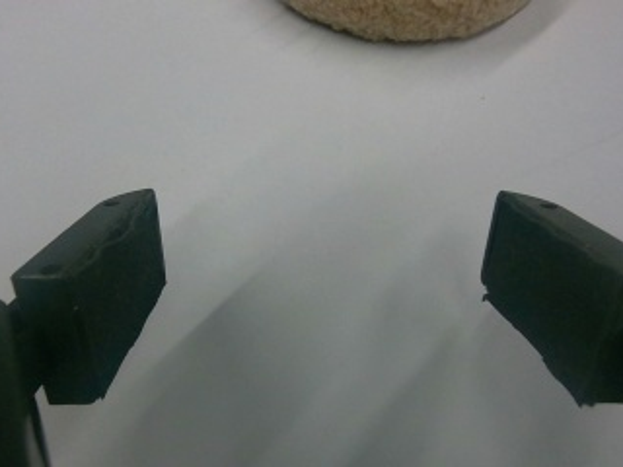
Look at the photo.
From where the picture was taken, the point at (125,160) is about 14 cm away.
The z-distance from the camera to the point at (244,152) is 14 cm.
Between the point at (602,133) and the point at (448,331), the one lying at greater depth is the point at (602,133).
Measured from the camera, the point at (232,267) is 12 cm away.
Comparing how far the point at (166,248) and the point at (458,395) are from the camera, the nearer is the point at (458,395).
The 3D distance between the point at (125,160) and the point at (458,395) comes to 13 cm.
